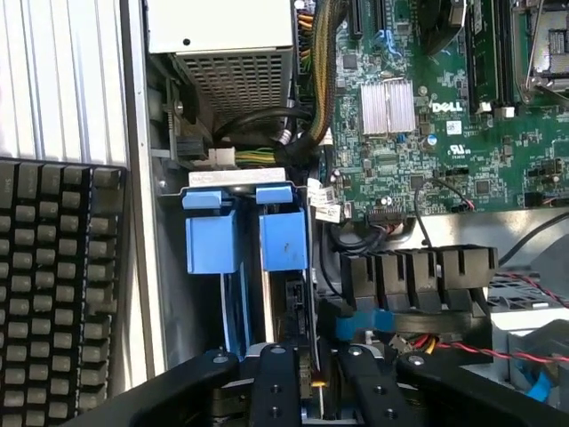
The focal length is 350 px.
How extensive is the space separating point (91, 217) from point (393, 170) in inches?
10.14

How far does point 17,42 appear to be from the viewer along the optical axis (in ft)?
1.033

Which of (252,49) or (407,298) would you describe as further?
(407,298)

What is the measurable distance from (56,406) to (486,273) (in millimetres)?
347

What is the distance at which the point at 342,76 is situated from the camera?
29.9cm

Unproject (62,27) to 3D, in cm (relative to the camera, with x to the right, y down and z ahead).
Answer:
(-20.2, -17.4, 31.6)

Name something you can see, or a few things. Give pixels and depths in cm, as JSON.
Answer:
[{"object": "disk", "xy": [284, 238], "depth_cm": 16.3}, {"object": "motherboard", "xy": [426, 132], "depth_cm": 29.9}]

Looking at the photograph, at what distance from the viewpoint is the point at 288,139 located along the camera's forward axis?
0.990 feet

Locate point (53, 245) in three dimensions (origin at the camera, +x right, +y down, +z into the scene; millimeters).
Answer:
(-191, 23, 287)

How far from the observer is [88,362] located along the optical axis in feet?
0.944

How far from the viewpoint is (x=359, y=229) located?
30.2cm

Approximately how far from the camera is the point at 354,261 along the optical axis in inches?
8.90

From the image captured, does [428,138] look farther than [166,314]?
Yes

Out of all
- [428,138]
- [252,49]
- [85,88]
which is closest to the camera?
[252,49]

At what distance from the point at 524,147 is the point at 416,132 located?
9.8cm

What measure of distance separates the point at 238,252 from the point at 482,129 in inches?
9.90

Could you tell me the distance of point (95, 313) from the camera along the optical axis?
0.295 metres

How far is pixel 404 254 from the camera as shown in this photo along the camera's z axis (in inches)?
9.01
